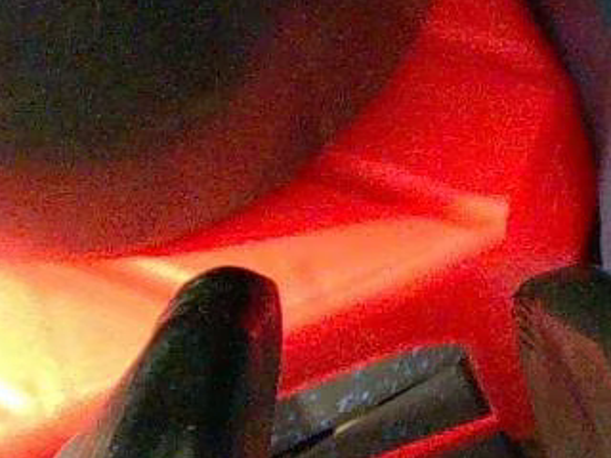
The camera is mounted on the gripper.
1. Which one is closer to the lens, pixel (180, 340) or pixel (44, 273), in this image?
pixel (180, 340)
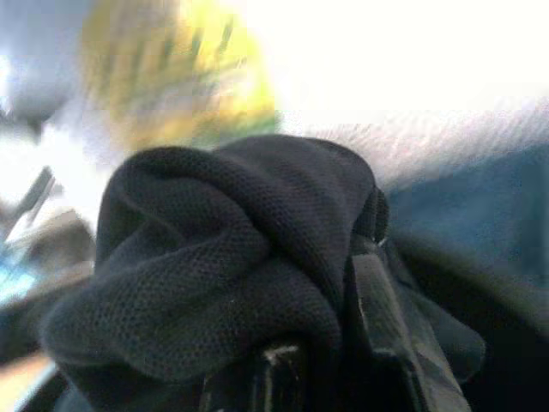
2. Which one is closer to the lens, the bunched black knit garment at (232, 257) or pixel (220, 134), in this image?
bunched black knit garment at (232, 257)
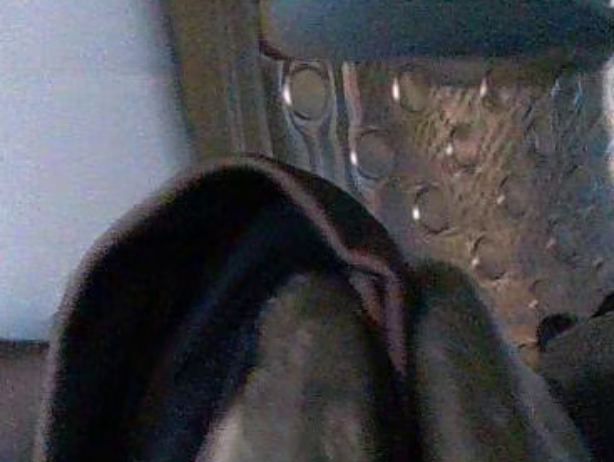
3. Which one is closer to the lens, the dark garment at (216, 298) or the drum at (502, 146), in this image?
dark garment
